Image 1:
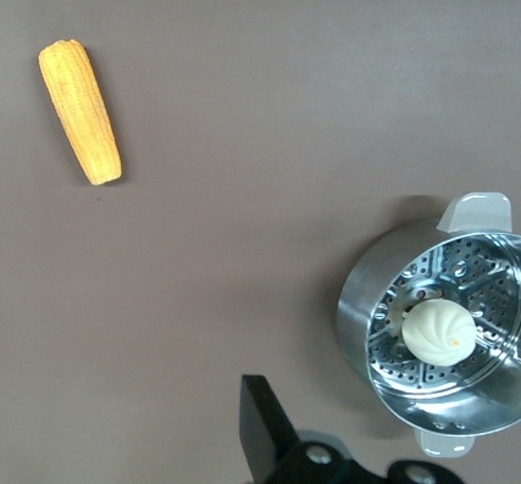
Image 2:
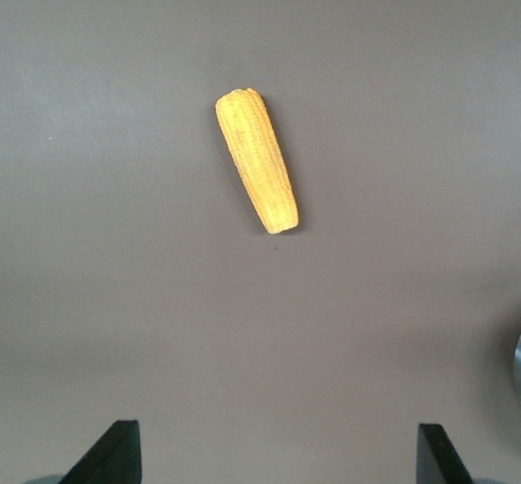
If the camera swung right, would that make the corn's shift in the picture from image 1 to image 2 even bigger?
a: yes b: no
b
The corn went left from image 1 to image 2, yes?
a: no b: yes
a
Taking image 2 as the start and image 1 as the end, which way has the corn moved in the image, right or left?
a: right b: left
b
